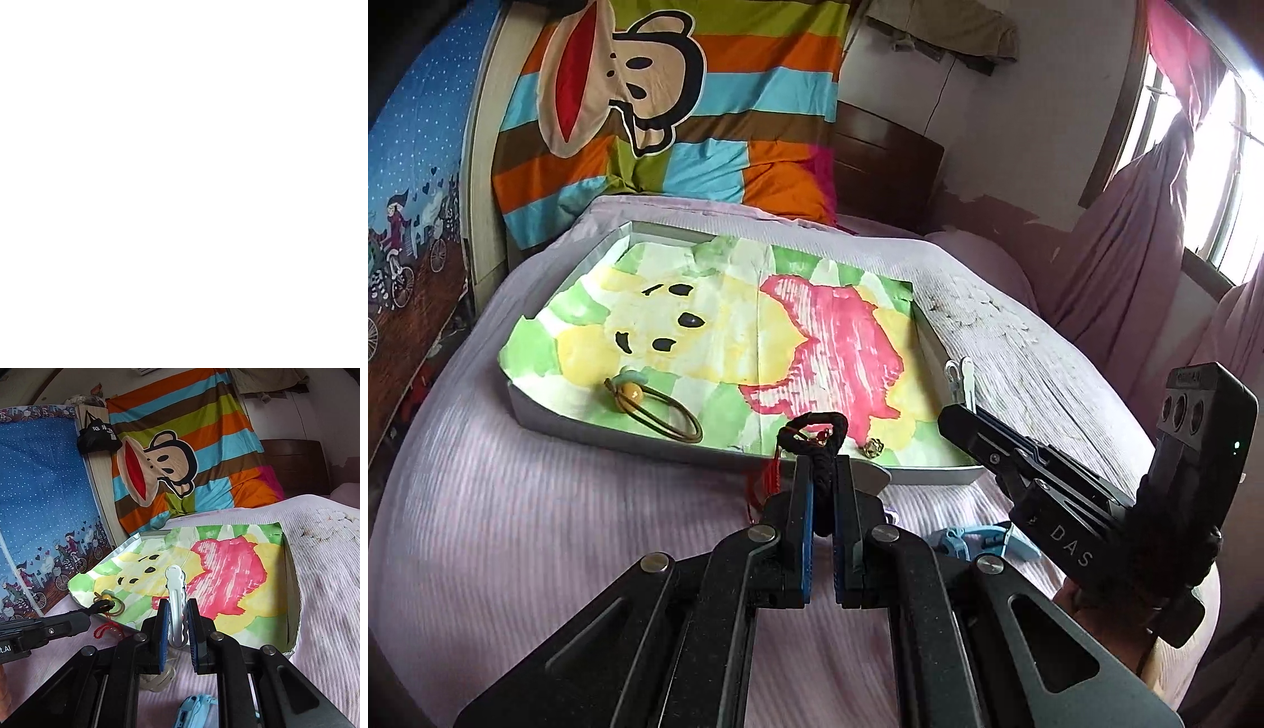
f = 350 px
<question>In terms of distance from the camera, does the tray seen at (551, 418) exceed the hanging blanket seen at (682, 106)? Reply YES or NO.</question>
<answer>NO</answer>
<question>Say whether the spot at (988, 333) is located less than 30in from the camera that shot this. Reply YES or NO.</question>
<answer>YES</answer>
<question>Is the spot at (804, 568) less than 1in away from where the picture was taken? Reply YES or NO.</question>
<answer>NO</answer>
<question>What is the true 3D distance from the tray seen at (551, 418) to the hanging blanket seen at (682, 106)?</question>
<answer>50.9in</answer>
